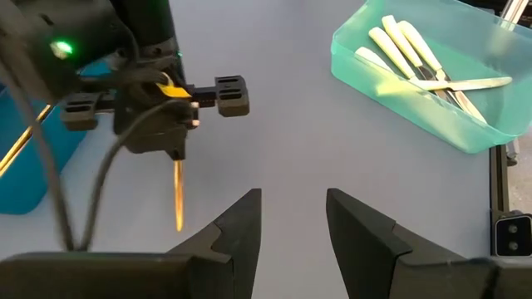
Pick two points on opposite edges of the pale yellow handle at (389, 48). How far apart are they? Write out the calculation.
Actual size ≈ 10.8 cm
Edge pixels: (372, 29), (415, 76)
Size in pixels = √((415 − 372)² + (76 − 29)²) = 64 px
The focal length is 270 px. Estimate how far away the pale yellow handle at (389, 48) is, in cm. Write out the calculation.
Distance = focal length × actual size / size in pixels = 270 × 10.8 / 64 = 45.6 cm
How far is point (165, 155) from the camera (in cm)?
38.6
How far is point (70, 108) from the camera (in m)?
0.264
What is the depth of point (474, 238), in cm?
33.5
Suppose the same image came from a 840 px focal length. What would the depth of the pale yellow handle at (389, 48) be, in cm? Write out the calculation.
Distance = focal length × actual size / size in pixels = 840 × 10.8 / 64 = 141.8 cm
